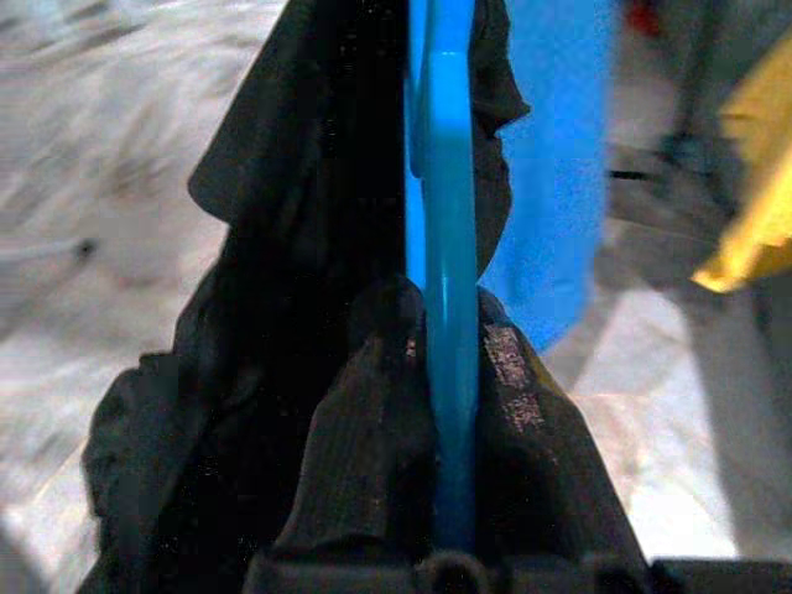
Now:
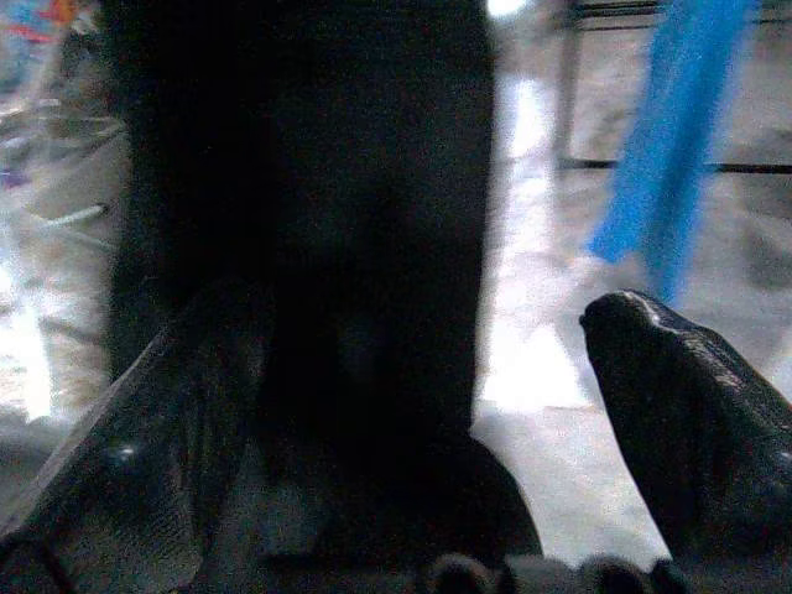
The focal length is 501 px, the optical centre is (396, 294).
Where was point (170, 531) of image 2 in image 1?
on the gripper
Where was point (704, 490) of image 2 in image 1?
on the gripper
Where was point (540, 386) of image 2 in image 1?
hidden
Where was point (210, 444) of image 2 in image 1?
on the gripper
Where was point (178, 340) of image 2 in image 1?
on the gripper
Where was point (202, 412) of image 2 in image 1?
on the gripper
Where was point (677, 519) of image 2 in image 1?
on the gripper
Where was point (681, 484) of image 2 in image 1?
on the gripper
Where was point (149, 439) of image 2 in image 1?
on the gripper
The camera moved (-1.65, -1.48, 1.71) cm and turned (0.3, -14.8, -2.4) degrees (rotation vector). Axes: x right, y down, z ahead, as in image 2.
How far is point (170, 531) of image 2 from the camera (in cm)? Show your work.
Match in image 1: it moves with the camera, so can't triangulate
Depth by eye ≈ 6.0 cm
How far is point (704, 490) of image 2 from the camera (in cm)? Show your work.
Match in image 1: it moves with the camera, so can't triangulate
Depth by eye ≈ 6.2 cm
